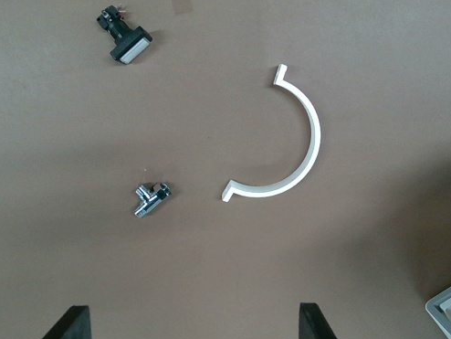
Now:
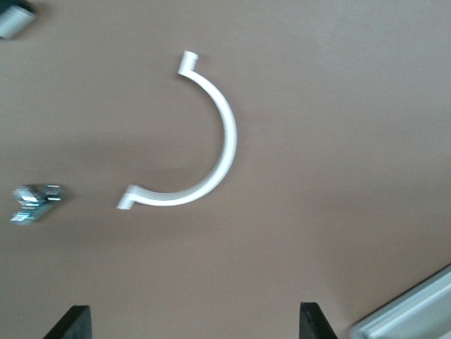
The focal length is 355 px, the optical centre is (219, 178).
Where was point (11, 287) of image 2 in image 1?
[127, 271]
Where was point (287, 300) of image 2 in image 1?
[364, 278]
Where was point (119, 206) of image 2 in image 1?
[218, 199]
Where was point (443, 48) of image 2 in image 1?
out of view
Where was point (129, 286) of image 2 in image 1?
[226, 268]
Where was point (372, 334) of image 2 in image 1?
[445, 308]
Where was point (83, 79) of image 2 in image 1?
[190, 92]
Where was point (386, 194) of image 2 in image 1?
out of view
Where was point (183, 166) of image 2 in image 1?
[274, 162]
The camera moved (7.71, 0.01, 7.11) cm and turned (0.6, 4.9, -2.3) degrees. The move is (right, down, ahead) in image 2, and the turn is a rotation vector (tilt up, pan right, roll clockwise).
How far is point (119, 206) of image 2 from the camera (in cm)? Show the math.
In image 1: (218, 199)
Lens distortion: small
Corrected for the turn = (218, 199) rotated by (-0.6, -4.9, 2.3) degrees = (187, 202)
Shift in x = 187 - 119 = 68 px
Pixels from centre = 187 - 219 = -32 px
Depth = (focal length · move right - pixels from centre · move ahead) / shift = (355 · 7.71 - (-32) · 7.11) / 68 = (2737.05 - (-227.52)) / 68 = 2964.57 / 68 = 43.6 cm
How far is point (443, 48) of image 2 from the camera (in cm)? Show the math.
In image 1: out of view, so can't triangulate
Depth ≈ 40.7 cm
